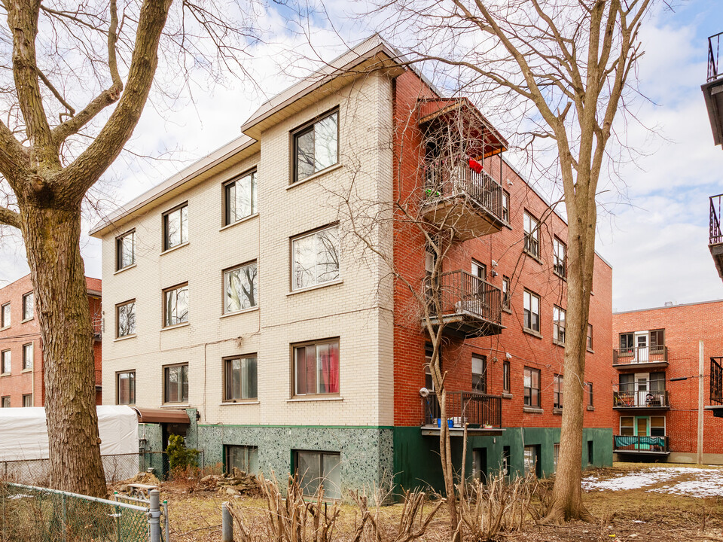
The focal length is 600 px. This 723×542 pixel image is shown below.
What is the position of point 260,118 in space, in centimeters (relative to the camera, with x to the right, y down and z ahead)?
(-289, -438, 1722)

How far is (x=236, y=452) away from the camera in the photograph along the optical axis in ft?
59.0

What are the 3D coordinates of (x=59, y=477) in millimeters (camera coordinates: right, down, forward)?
(-4068, 2781, 7996)

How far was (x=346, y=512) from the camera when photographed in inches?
501

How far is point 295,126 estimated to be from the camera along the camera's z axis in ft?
55.9

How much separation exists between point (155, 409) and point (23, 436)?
4.91 m

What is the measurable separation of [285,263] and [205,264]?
4.49 metres

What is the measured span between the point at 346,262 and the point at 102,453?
928 cm

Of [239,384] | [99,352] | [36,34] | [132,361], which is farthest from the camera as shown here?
[99,352]

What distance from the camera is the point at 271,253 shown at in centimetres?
1737

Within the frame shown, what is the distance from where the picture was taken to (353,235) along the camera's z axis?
48.3 feet

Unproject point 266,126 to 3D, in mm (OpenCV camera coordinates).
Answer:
(-2793, -4281, 17691)

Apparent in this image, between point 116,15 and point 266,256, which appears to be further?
point 266,256

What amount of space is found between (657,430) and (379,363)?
101ft

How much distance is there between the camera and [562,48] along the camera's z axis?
477 inches

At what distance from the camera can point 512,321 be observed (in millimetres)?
21345

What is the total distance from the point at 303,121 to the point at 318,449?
8849mm

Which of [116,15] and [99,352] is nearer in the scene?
[116,15]

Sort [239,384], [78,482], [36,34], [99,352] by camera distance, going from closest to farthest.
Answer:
[78,482], [36,34], [239,384], [99,352]

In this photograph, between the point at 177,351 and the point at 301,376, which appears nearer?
the point at 301,376

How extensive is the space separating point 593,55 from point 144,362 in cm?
1822

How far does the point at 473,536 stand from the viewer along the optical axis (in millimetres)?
8405

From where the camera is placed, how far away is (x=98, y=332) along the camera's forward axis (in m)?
29.6
